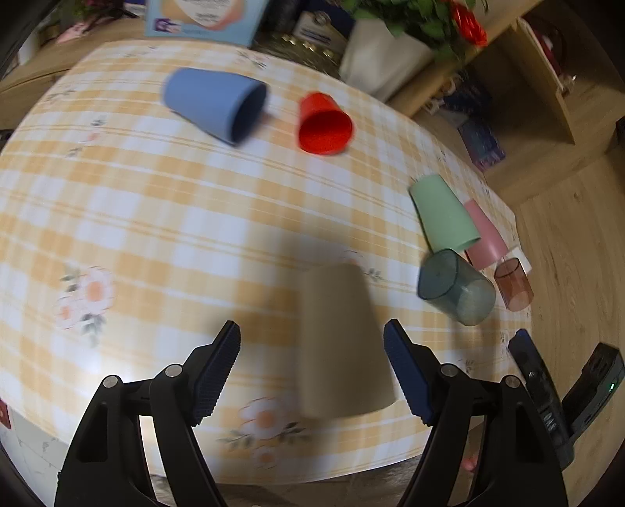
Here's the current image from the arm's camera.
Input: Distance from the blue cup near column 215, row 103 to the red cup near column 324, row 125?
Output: ~146 mm.
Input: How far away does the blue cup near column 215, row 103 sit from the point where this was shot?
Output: ~171 mm.
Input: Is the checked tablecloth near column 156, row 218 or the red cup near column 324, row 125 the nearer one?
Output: The checked tablecloth.
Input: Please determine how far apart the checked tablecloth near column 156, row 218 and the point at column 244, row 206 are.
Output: ~82 mm.
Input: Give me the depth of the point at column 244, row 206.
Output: ~213 mm.
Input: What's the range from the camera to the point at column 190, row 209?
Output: ~191 mm.
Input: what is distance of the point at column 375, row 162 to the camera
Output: ~314 mm.
